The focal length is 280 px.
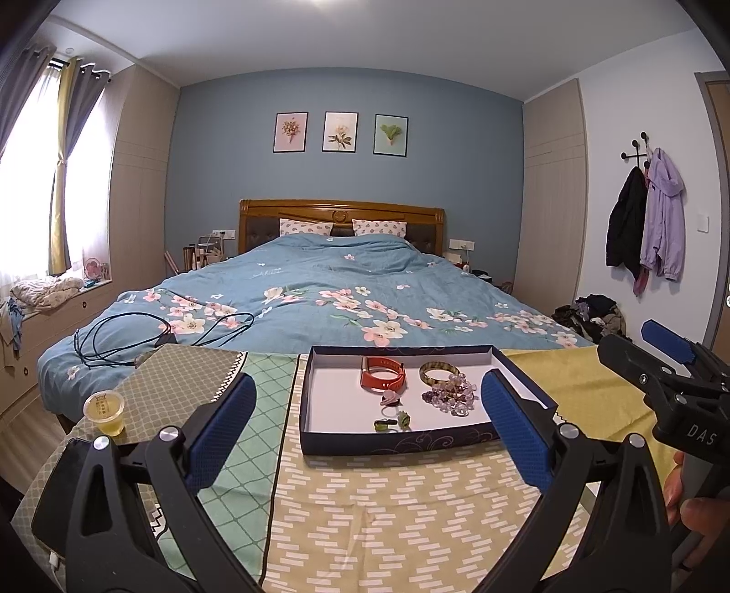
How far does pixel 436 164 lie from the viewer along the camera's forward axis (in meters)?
2.305

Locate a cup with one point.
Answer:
[105,413]

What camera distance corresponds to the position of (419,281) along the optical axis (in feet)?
4.660

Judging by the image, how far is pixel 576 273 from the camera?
170.8 cm

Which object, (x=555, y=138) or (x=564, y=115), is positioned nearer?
(x=564, y=115)

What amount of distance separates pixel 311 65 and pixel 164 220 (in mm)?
2112

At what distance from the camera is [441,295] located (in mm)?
1209

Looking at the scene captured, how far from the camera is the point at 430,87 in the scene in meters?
2.103

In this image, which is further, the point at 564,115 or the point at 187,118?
the point at 187,118

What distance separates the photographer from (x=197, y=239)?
7.658 feet

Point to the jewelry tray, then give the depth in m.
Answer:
(392,444), 0.241 m

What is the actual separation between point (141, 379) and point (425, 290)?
45.07 inches

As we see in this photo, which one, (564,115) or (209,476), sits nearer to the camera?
(209,476)

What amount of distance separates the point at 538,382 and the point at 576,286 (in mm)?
1893

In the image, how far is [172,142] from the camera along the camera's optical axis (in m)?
2.052

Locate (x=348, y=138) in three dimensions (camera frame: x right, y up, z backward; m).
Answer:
(-0.172, 1.371, -2.207)

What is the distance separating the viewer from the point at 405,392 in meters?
0.353

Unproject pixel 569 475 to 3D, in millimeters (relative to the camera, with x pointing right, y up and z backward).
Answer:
(48, -44, -44)

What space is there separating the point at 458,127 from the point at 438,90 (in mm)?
435
